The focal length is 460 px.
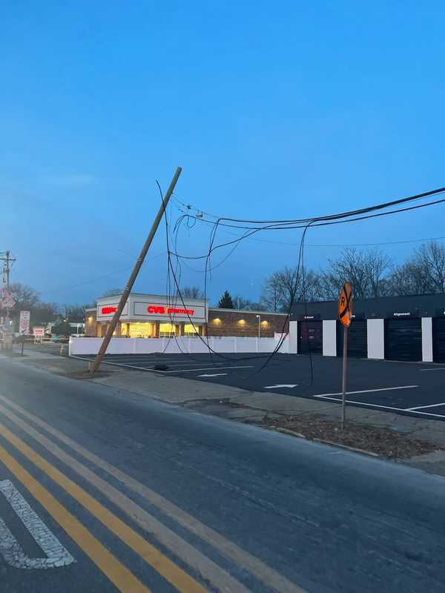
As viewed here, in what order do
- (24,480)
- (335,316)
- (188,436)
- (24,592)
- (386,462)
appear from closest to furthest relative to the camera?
(24,592) → (24,480) → (386,462) → (188,436) → (335,316)

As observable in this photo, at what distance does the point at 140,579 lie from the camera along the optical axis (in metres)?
3.30

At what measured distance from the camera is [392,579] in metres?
3.46

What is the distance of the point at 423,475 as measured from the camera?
249 inches

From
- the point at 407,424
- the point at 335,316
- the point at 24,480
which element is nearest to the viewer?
the point at 24,480

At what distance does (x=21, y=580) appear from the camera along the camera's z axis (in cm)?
327

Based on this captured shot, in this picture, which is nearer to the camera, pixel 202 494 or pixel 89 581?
pixel 89 581

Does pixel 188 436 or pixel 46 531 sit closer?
pixel 46 531

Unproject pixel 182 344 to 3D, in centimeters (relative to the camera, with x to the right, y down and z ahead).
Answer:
(-334, 403, 3903)

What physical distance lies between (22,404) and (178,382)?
7386 millimetres

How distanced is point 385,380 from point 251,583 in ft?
55.4

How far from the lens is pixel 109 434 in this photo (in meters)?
8.01

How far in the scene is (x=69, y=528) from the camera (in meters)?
4.10

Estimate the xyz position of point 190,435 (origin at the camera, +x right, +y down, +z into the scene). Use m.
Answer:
(-0.56, 2.49, 8.30)

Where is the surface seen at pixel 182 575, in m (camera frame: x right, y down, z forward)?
(-0.30, 2.04, 3.38)

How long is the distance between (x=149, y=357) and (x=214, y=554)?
29.6 m

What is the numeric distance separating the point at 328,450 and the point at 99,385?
35.0 feet

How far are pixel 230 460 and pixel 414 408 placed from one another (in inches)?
286

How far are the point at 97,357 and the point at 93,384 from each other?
3377 mm

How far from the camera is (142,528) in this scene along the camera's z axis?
4164 mm

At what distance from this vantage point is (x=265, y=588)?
3250mm

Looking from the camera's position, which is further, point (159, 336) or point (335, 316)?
point (159, 336)

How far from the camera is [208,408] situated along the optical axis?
38.4 ft
